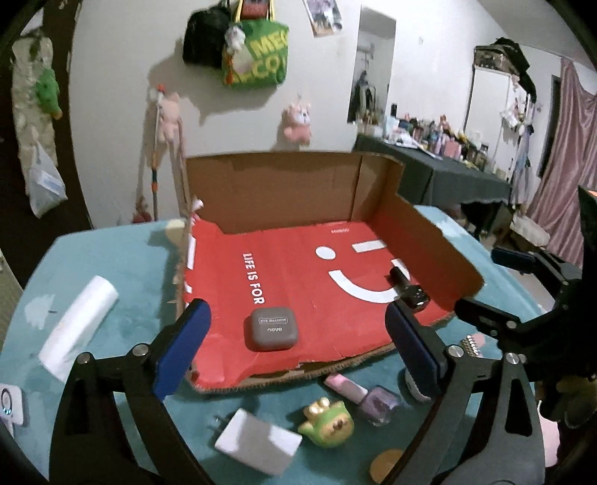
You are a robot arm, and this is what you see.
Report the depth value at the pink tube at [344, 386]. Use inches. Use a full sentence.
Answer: The distance between the lens and the pink tube at [344, 386] is 7.0 inches.
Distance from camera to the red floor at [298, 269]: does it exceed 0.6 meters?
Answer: nope
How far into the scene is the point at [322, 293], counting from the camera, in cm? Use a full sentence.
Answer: Relative to the camera, the point at [322, 293] sits at a depth of 28.7 centimeters.
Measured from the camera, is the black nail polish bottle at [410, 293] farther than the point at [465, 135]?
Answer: nope
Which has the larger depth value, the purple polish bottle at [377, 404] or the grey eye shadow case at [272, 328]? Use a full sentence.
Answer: Between the purple polish bottle at [377, 404] and the grey eye shadow case at [272, 328], the more distant from the lens is the grey eye shadow case.
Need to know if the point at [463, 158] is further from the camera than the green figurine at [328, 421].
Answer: yep
